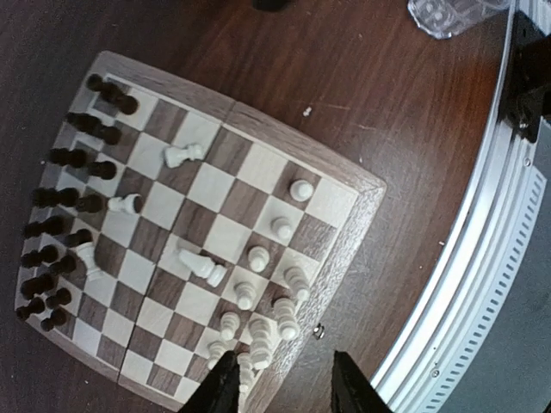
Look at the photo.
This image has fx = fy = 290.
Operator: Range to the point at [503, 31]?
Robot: 25.3 centimetres.
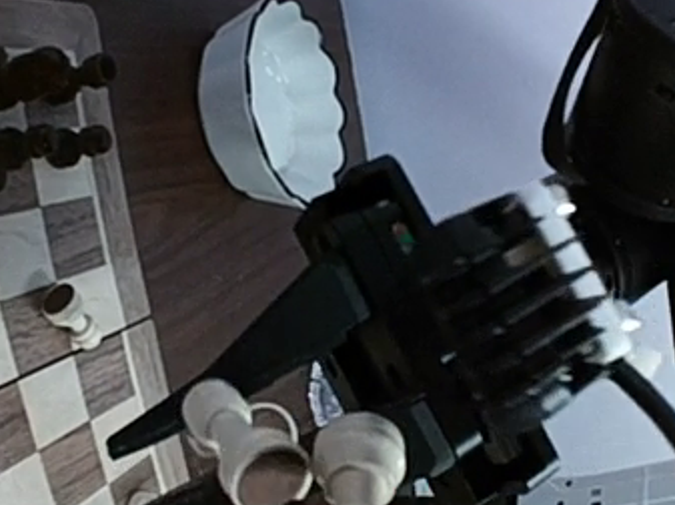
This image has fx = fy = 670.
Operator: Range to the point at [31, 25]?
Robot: 24.0 centimetres.
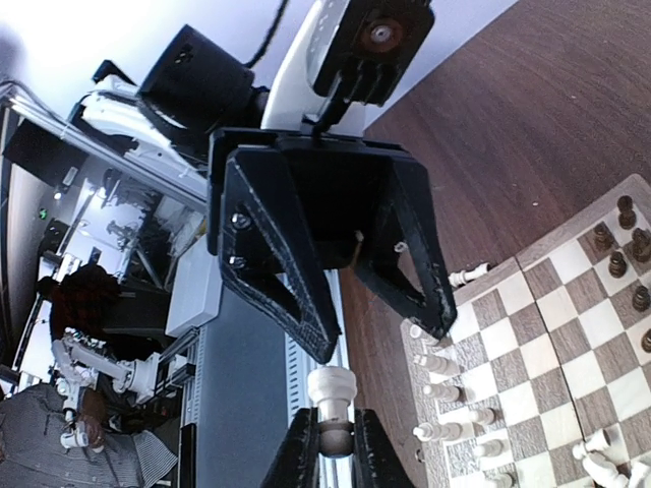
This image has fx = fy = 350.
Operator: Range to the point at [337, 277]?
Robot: 52.0 centimetres.
